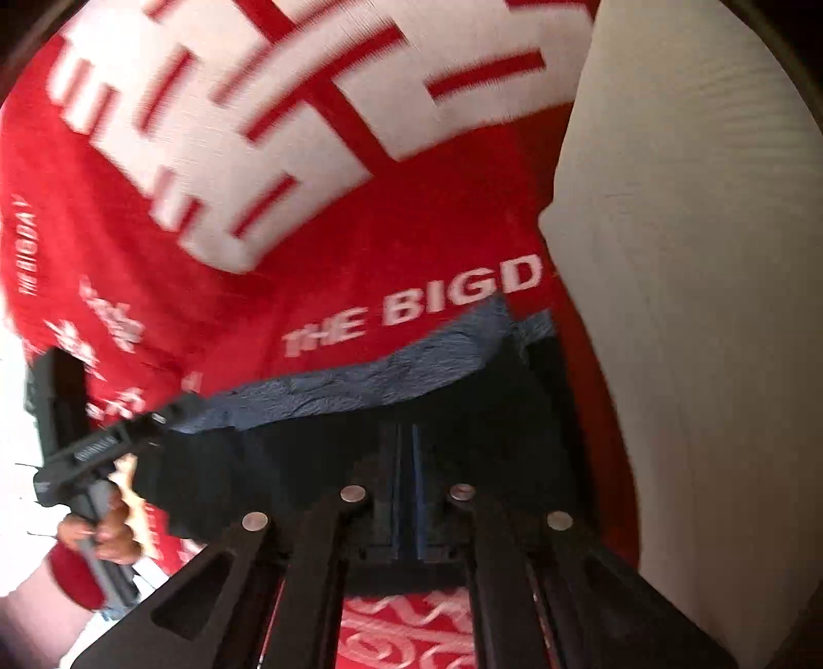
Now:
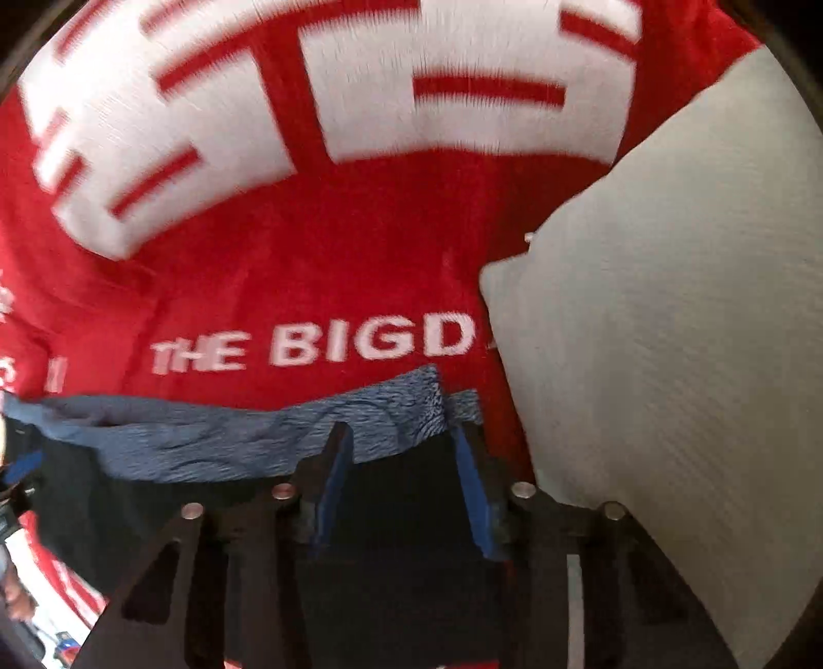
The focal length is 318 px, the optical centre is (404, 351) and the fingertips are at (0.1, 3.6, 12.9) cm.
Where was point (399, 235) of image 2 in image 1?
[466, 205]
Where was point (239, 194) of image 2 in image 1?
[336, 200]
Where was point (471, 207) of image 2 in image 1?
[511, 168]
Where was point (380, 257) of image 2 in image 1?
[457, 226]
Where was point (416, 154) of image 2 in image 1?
[454, 139]
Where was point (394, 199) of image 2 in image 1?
[451, 178]
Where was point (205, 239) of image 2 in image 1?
[315, 242]
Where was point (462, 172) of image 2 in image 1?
[492, 143]
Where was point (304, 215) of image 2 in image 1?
[388, 206]
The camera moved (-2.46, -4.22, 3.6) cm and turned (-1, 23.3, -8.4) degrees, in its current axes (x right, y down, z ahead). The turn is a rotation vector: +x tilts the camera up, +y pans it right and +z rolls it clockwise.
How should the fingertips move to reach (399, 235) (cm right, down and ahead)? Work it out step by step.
Match in image 1: (466, 205)
Lens distortion: too large to triangulate
Depth ≈ 18.4 cm
Right of the camera ≈ -0.3 cm
Down from the camera ≈ -7.0 cm
Offset = (right, down, depth) − fingertips = (-0.3, -7.0, 18.4) − (0.1, 3.6, 12.9) = (-0.4, -10.6, 5.5) cm
Would the fingertips close on that exact spot? no
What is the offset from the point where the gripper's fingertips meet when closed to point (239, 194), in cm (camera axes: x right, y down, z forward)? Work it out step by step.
Match in image 1: (336, 200)
Lens distortion: too large to triangulate
Depth ≈ 14.7 cm
Right of the camera ≈ -9.4 cm
Down from the camera ≈ -8.9 cm
Offset = (right, down, depth) − fingertips = (-9.4, -8.9, 14.7) − (0.1, 3.6, 12.9) = (-9.5, -12.5, 1.8) cm
Would the fingertips close on that exact spot? no
